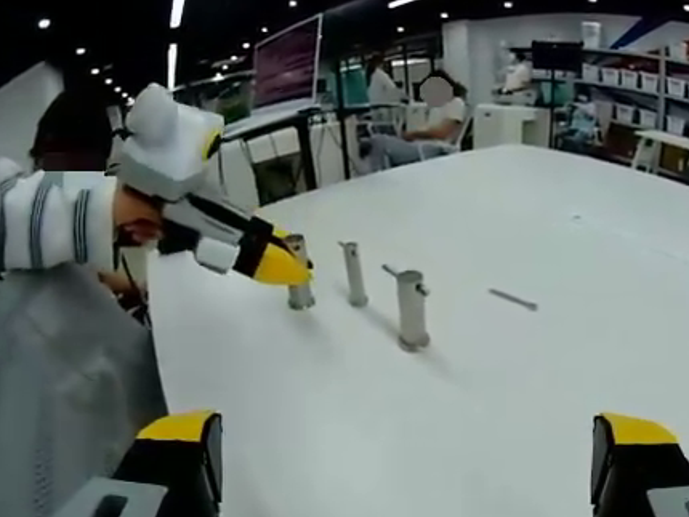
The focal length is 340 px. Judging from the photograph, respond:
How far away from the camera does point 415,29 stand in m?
5.04

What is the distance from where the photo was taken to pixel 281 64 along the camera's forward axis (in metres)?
0.82

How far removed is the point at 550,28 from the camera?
144.13 inches

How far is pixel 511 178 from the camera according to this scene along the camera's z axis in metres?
0.66

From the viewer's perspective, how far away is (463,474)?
6.21 inches

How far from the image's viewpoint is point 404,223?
0.50m

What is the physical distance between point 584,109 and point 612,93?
1.12 meters

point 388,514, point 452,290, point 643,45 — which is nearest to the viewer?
point 388,514

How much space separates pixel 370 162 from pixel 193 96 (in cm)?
407.6

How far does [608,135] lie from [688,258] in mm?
4905

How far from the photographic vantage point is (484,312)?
28.5 cm

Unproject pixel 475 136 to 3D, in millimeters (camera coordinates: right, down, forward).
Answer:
(1323, -1289, 3184)

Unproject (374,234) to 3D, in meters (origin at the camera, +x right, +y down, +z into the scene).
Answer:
(0.041, -0.034, 0.474)

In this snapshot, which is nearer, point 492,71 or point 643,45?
point 643,45

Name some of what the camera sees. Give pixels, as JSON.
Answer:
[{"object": "white sleeve", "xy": [28, 218]}]

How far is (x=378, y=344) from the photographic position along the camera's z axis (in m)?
0.27

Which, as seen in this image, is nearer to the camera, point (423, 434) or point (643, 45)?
point (423, 434)

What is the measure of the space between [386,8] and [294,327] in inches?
79.20
